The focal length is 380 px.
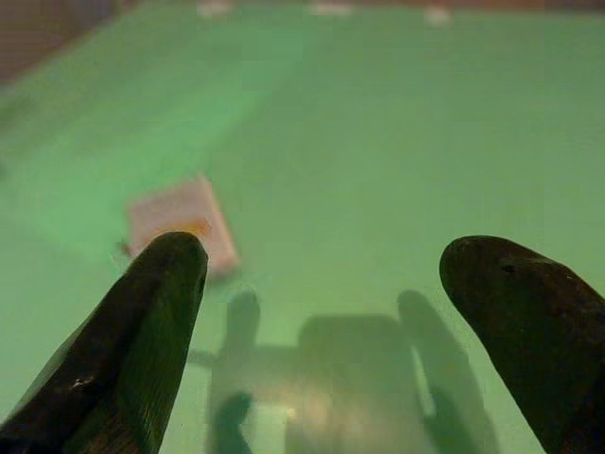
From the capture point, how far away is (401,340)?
145mm

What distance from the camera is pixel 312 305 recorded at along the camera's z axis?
157 mm

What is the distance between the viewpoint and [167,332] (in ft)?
0.24

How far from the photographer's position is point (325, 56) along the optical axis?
11.93 inches

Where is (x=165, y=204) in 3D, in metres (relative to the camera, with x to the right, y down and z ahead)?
(-0.068, -0.010, 0.190)

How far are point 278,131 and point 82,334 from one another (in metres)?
0.19

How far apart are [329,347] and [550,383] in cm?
8.6

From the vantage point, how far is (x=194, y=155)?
23.0 cm

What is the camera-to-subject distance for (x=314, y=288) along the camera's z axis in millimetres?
162

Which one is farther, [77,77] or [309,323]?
[77,77]

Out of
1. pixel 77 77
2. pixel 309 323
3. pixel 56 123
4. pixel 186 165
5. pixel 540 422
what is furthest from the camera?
pixel 77 77

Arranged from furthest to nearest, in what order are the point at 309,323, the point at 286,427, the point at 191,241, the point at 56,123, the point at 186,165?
1. the point at 56,123
2. the point at 186,165
3. the point at 309,323
4. the point at 286,427
5. the point at 191,241

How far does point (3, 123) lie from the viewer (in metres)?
0.28

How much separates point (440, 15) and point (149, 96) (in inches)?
10.18

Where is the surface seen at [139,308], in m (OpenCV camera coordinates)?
(-0.029, 0.015, 0.067)

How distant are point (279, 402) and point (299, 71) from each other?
237 mm

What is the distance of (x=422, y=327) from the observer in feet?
0.48

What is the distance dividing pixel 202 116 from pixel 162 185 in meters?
0.07

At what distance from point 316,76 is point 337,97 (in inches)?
1.41

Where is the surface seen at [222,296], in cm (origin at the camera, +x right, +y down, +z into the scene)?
(-3.4, 3.1, 16.3)

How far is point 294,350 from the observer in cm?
14.6

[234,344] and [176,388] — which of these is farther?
[234,344]
